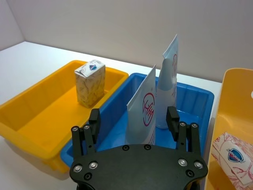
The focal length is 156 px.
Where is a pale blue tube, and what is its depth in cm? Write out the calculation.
Position in the image: (168, 79)
Edges: (157, 81), (177, 82)
Size in the image = sqrt((177 - 157)^2 + (82 - 81)^2) = 20 px
Real size ≈ 3.0 cm
Distance from the camera = focal length * real size / size in the image = 156 * 3.0 / 20 = 23.4 cm
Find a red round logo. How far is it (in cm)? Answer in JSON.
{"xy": [144, 111], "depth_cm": 16.4}
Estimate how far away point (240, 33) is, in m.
0.335
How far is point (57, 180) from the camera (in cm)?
25.0
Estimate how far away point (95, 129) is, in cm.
15.5
